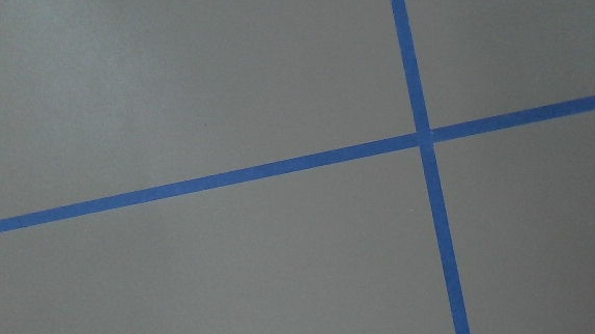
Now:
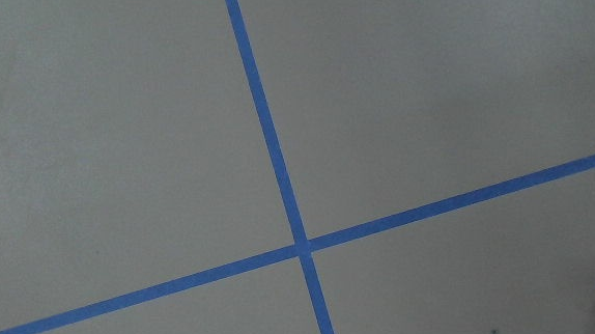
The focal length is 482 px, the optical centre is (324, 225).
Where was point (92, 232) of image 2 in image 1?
[200, 103]
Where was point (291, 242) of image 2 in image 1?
[413, 130]
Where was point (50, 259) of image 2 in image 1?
[155, 128]
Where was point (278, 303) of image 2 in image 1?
[392, 194]
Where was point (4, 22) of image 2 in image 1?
out of view
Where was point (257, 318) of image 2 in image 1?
[368, 208]
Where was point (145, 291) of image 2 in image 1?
[252, 170]
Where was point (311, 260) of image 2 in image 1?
[432, 151]
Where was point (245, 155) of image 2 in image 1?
[369, 30]
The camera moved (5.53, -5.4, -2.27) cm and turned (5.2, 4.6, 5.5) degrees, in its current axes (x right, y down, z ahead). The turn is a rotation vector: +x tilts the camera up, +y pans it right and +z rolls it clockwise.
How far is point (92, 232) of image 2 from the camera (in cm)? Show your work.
In image 1: (200, 103)
Lens distortion: small
With the camera's turn undone = (200, 103) rotated by (-5.2, -4.6, -5.5) degrees = (151, 160)
Shift in y = 160 - 232 = -72 px
Pixels from centre = 160 - 225 = -65 px
Depth = (focal length * move down - pixels from centre * move ahead) / shift = (482 * (-5.4) - (-65) * (-2.27)) / (-72) = (-2602.8 - 147.55) / (-72) = -2750.35 / (-72) = 38.2 cm
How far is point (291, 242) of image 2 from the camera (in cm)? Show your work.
In image 1: (413, 130)
Lens distortion: small
With the camera's turn undone = (413, 130) rotated by (-5.2, -4.6, -5.5) degrees = (365, 169)
Shift in x = 365 - 291 = 74 px
Pixels from centre = 365 - 324 = 41 px
Depth = (focal length * move right - pixels from centre * move ahead) / shift = (482 * 5.53 - 41 * (-2.27)) / 74 = (2665.46 - (-93.07)) / 74 = 2758.53 / 74 = 37.3 cm
